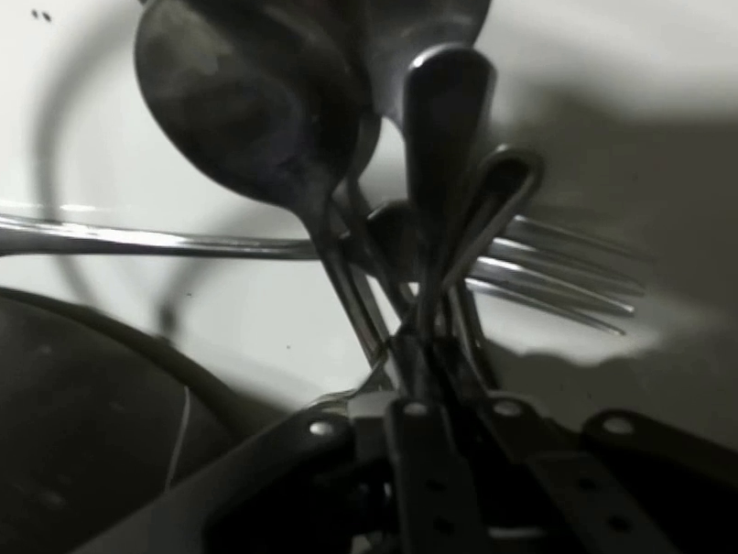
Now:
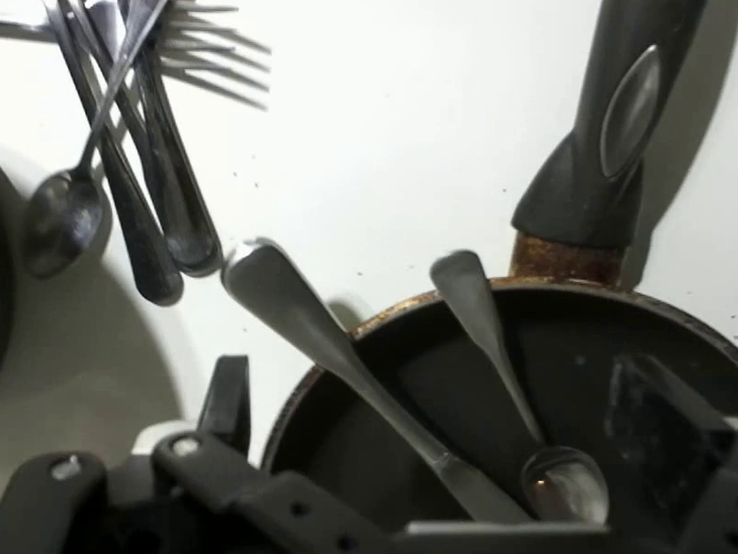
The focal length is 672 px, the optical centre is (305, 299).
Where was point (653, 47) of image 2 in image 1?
out of view
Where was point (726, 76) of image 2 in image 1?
out of view
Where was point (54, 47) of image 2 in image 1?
[316, 265]
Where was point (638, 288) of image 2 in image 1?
out of view
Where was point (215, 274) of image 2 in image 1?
hidden
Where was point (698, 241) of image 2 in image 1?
out of view
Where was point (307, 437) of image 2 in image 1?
out of view
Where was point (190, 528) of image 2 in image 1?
on the gripper
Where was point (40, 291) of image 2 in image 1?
hidden
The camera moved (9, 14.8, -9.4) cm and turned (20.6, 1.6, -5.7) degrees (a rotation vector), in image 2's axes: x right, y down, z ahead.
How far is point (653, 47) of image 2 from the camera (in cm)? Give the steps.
Match in image 1: out of view, so can't triangulate
Depth by eye: about 18.5 cm
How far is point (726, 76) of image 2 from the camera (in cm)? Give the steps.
Match in image 1: out of view, so can't triangulate
Depth by eye: about 23.8 cm
